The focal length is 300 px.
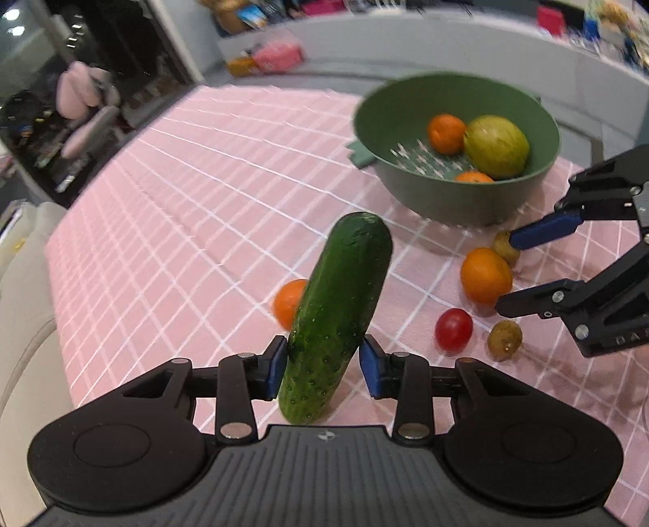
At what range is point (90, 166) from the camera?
1.723 meters

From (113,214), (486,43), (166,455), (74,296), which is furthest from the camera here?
(486,43)

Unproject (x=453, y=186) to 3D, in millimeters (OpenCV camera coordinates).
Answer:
(88, -57, 188)

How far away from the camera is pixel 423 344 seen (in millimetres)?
211

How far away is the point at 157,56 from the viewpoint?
2.356m

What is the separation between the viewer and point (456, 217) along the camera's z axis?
22.7 centimetres

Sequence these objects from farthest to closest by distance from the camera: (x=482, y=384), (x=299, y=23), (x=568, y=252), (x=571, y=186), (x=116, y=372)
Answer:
(x=299, y=23)
(x=116, y=372)
(x=568, y=252)
(x=571, y=186)
(x=482, y=384)

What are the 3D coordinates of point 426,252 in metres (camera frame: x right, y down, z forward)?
(0.088, -0.016, 0.252)

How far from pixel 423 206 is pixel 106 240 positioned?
503mm

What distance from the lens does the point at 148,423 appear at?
0.178 ft

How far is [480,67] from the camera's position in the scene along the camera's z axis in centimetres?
104.7

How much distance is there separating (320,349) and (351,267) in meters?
0.040

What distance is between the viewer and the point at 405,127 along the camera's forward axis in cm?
31.2

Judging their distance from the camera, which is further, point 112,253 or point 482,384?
point 112,253

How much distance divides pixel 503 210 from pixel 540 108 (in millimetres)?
125

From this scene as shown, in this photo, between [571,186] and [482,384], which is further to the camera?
[571,186]

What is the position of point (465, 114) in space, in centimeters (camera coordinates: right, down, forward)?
(16.3, -18.1, 29.1)

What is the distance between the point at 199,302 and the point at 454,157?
31.8cm

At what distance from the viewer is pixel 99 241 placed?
17.13 inches

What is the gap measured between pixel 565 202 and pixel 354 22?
1693 millimetres

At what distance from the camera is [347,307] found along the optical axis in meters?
0.130

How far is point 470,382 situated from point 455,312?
12.5cm

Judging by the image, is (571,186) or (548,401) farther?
(571,186)
